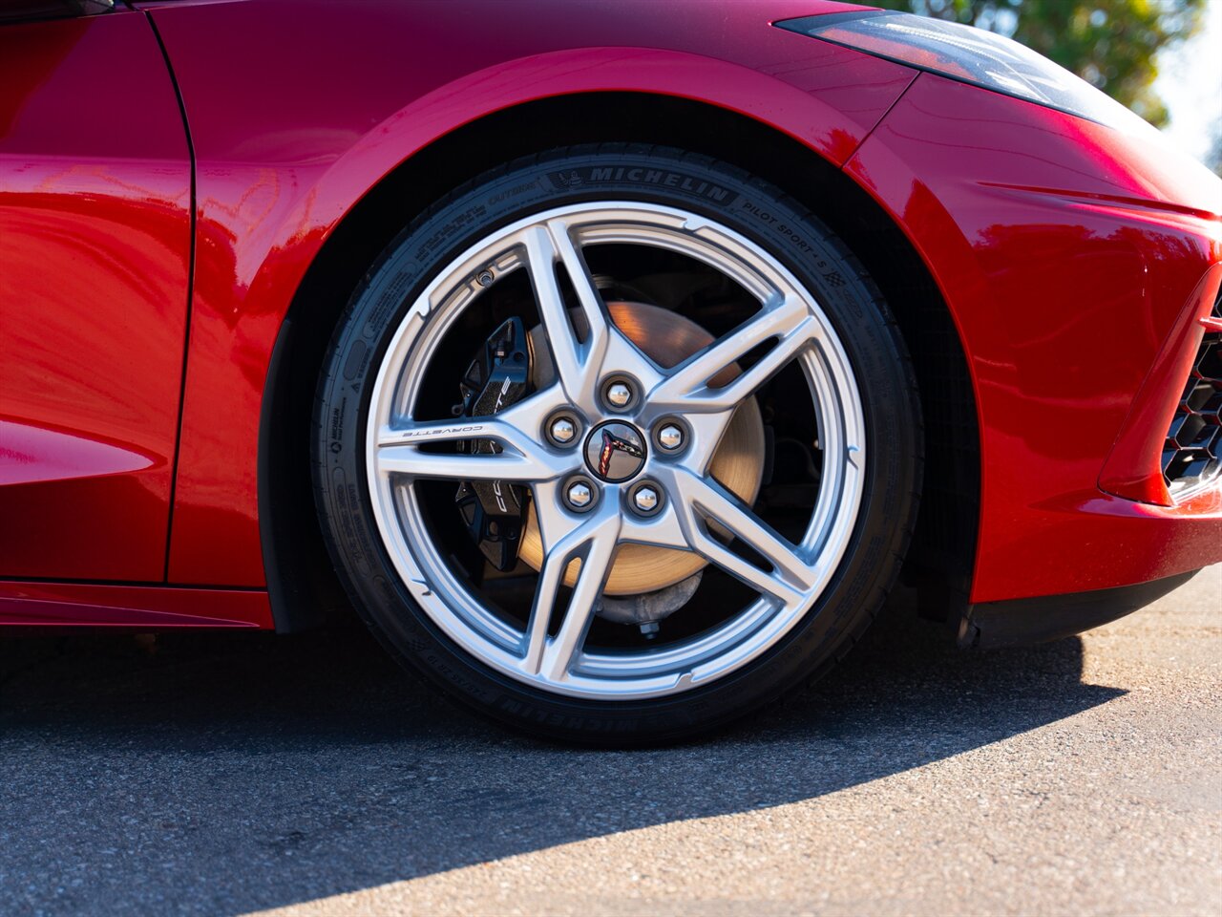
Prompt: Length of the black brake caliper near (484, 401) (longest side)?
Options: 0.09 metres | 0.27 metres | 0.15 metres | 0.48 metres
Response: 0.27 metres

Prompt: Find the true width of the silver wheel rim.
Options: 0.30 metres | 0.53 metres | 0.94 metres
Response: 0.53 metres

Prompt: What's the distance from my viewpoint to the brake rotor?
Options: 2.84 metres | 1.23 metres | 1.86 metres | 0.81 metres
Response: 1.86 metres

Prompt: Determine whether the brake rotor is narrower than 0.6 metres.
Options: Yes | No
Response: Yes

